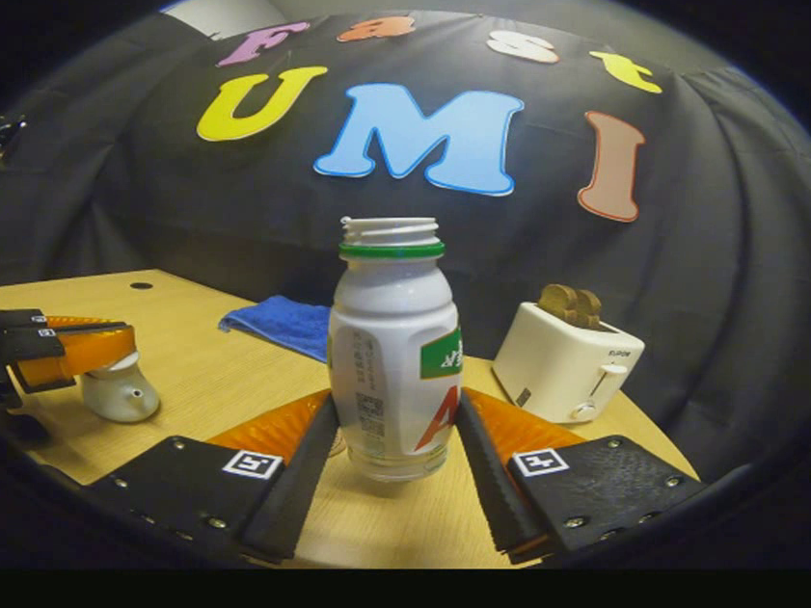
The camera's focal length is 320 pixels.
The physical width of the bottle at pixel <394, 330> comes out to five centimetres.
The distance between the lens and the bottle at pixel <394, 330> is ten centimetres.
